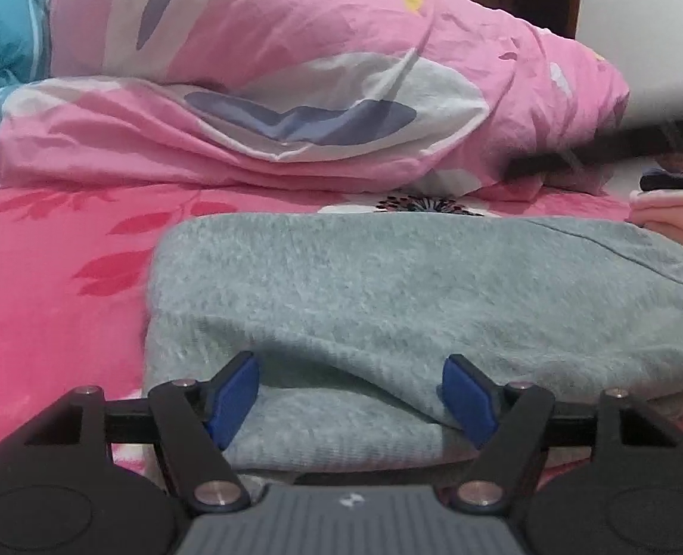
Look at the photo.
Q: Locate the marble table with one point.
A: I can't find the marble table in this picture.
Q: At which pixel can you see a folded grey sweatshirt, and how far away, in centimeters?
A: (436, 292), 25.9 centimetres
